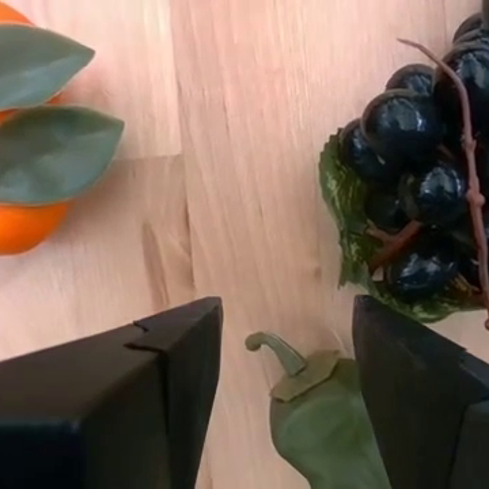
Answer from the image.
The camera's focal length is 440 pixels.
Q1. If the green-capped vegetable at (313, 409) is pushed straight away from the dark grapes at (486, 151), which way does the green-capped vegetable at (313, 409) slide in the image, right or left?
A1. left

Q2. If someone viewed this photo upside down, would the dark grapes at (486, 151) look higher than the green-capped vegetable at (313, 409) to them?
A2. no

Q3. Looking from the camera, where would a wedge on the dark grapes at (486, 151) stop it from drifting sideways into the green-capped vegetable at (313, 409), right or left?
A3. left

